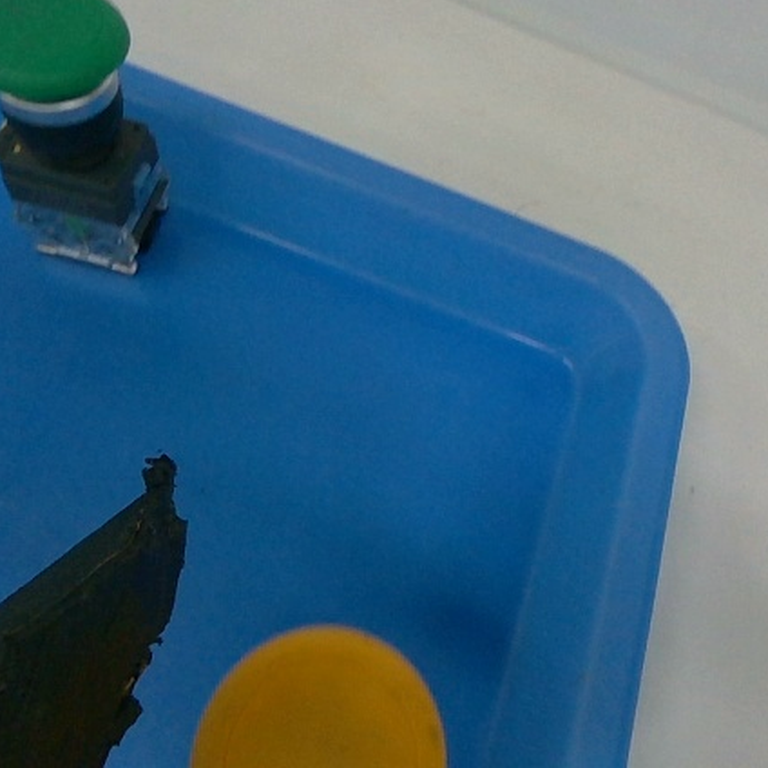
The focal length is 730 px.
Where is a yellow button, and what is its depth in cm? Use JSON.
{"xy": [317, 703], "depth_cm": 10.8}
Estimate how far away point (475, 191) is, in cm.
27.1
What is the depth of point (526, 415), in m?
0.23
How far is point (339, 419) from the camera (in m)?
0.21
